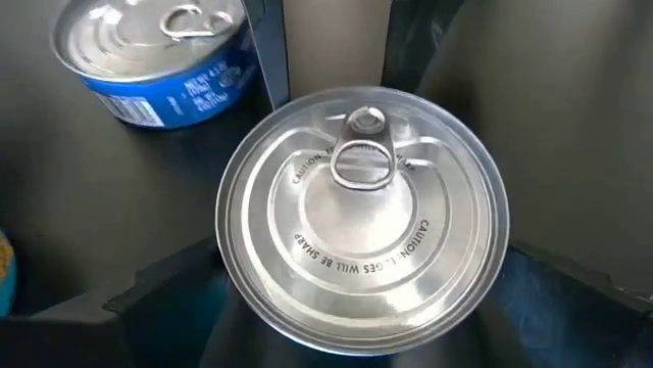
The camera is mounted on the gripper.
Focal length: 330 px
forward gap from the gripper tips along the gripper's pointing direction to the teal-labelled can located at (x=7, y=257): 0.006 m.
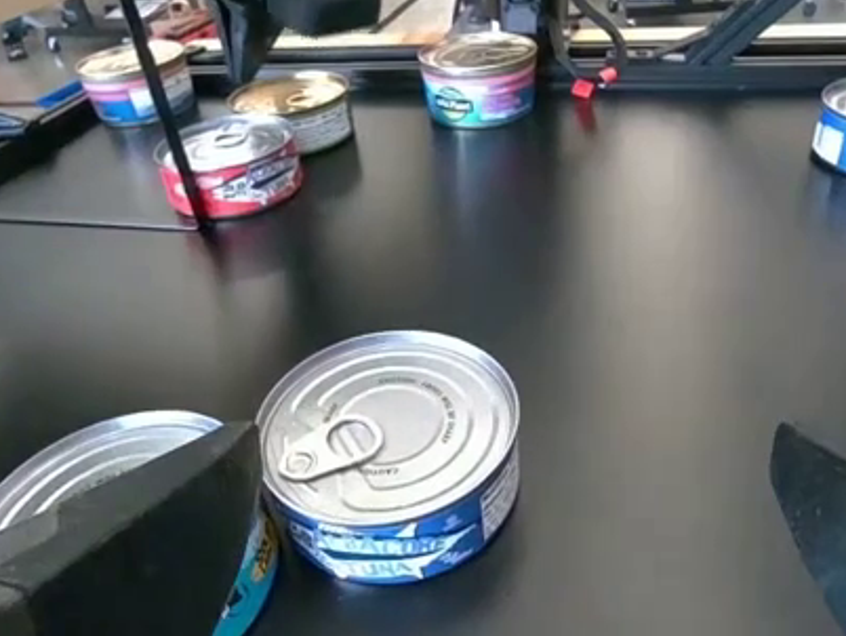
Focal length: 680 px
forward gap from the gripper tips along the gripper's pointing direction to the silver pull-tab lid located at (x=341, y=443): 0.092 m.
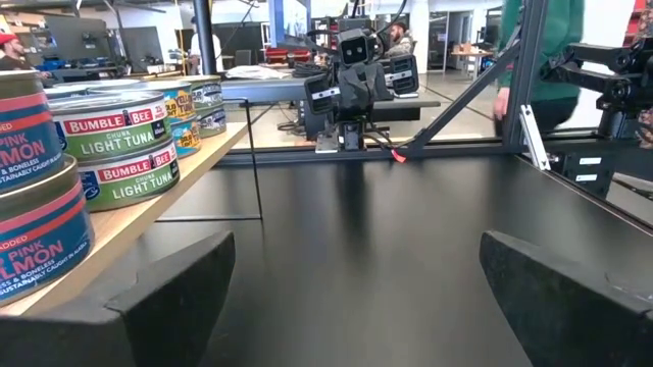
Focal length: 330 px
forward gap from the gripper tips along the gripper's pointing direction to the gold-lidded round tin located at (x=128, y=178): 0.104 m.
